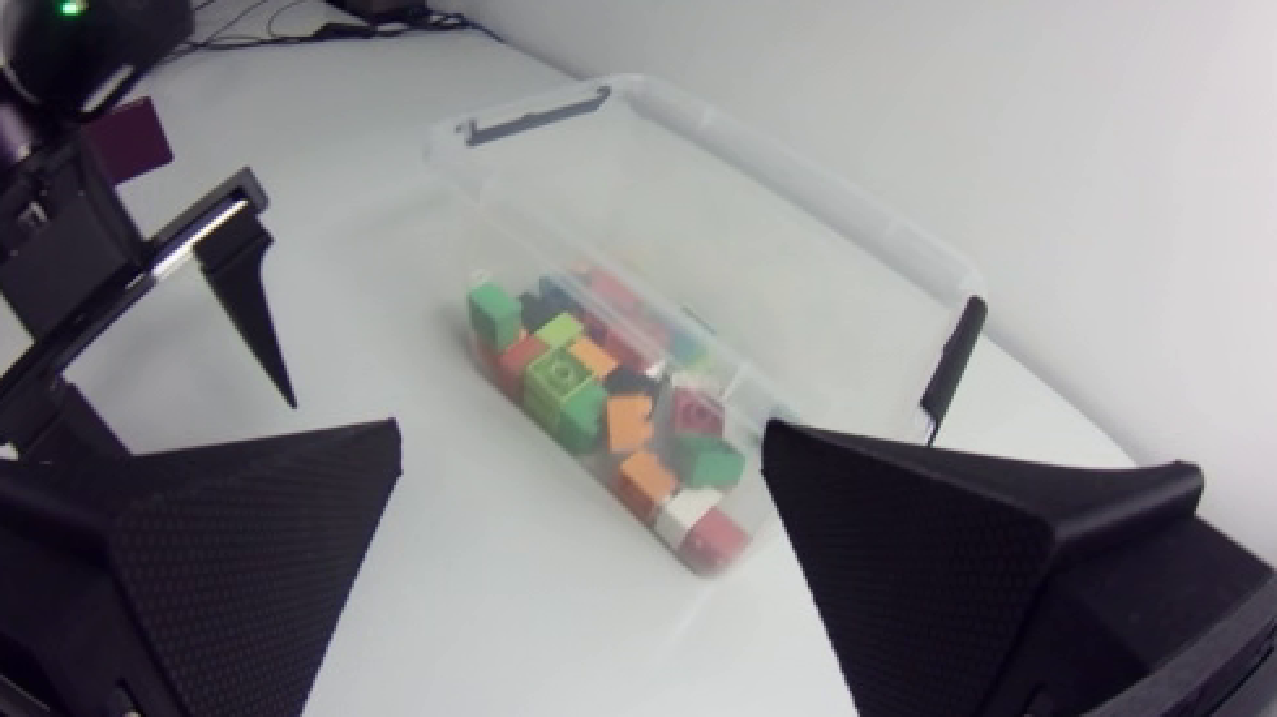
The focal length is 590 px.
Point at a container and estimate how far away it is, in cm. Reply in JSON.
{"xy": [707, 298], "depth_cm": 40.9}
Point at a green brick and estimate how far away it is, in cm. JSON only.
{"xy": [493, 308], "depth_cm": 35.1}
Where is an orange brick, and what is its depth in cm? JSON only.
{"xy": [631, 405], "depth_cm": 28.6}
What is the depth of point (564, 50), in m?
0.85
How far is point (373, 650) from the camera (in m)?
0.25
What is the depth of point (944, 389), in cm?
20.3
